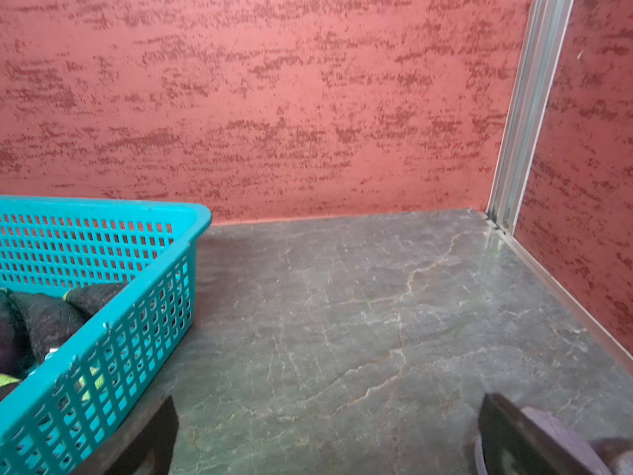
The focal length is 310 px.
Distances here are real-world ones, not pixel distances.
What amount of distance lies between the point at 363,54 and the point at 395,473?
417mm

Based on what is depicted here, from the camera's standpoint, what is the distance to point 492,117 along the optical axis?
44.1 cm

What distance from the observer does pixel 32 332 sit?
283 mm

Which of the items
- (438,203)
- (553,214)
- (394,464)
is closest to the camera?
(394,464)

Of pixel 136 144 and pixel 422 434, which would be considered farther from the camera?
pixel 136 144

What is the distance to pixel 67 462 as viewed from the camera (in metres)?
0.192

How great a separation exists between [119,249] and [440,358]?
0.340 meters

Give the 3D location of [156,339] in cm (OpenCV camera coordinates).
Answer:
(-12.8, 7.7, 25.5)

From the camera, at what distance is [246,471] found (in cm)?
20.4

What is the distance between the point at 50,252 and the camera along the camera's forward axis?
35.8 centimetres

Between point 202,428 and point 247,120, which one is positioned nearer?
point 202,428

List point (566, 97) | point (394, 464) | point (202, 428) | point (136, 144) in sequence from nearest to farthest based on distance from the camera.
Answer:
point (394, 464), point (202, 428), point (566, 97), point (136, 144)

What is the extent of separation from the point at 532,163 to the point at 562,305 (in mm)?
222

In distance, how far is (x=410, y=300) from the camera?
0.324 m

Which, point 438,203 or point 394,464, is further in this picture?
point 438,203

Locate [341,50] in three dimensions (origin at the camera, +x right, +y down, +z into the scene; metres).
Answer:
(0.034, -0.225, 0.401)

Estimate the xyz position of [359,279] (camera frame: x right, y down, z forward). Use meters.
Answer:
(0.051, 0.045, 0.357)

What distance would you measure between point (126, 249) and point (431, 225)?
384 mm

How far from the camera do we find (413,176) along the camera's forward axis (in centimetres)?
48.1

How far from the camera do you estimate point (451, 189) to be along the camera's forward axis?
0.492 metres

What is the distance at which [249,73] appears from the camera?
1.358ft

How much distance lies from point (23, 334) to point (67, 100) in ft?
0.988

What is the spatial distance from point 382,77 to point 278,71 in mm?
139
